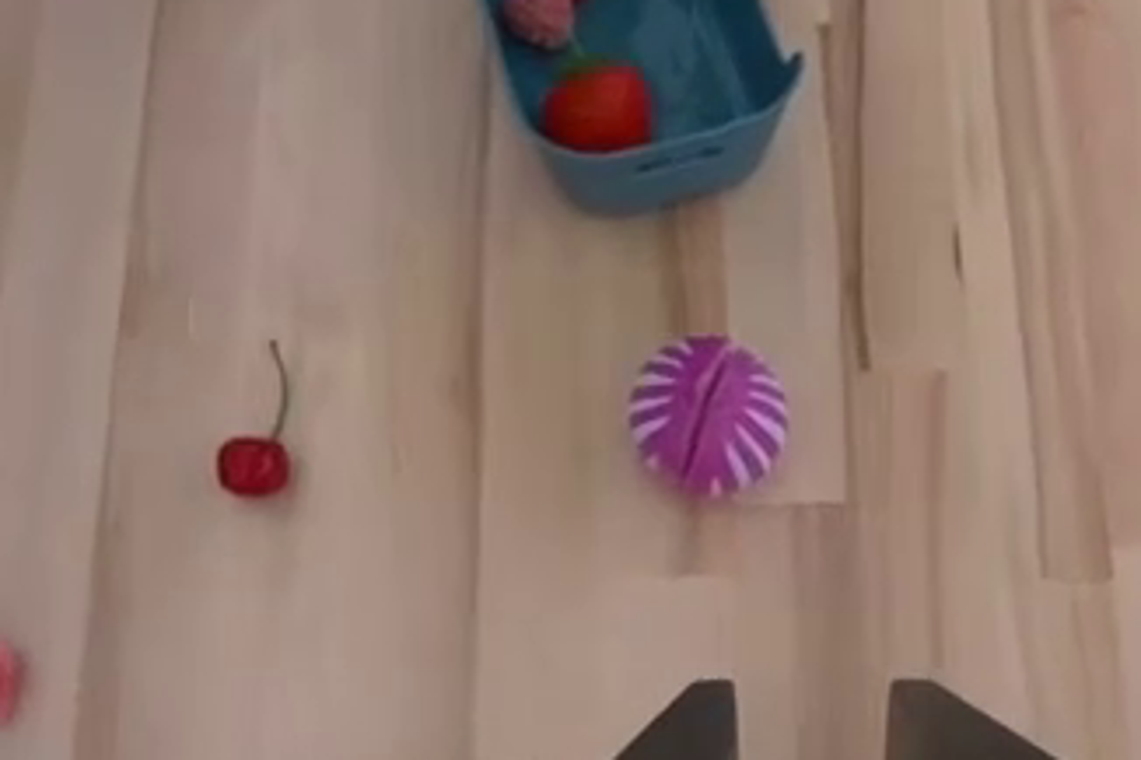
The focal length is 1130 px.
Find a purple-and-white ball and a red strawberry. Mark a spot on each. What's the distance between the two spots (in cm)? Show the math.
Purple-and-white ball: at (708, 404), depth ≈ 38.8 cm
Red strawberry: at (600, 96), depth ≈ 42.0 cm
Offset in the image plane ≈ 12.5 cm
Depth offset = 42.0 - 38.8 = 3.2 cm
Distance = sqrt(offset in the image plane^2 + depth offset^2) = sqrt(12.5^2 + 3.2^2) = 12.9 cm
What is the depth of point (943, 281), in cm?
44.4
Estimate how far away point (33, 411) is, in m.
0.42
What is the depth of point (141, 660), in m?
0.40
